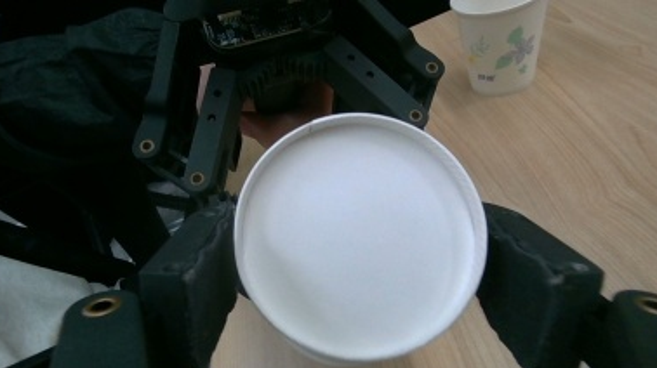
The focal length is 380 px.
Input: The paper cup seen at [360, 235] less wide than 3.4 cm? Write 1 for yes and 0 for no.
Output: 0
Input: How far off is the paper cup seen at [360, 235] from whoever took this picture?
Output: ~83 mm.
